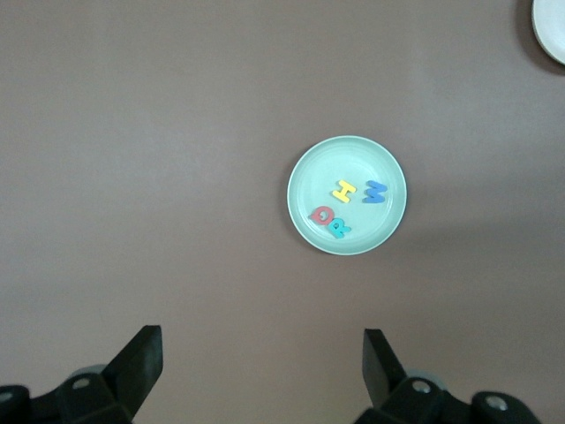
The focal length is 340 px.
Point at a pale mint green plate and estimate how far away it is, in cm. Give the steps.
Position in the image: (354, 159)
Endpoints: (287, 195), (406, 195)
Span in the image = 406 − 287 = 119 px
True span ≈ 20.0 cm
Depth = focal length × true span / span in the image = 340 × 20.0 / 119 = 57.1 cm
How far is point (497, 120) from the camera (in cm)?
58.2
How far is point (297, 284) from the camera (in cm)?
61.6
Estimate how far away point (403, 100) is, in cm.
57.7
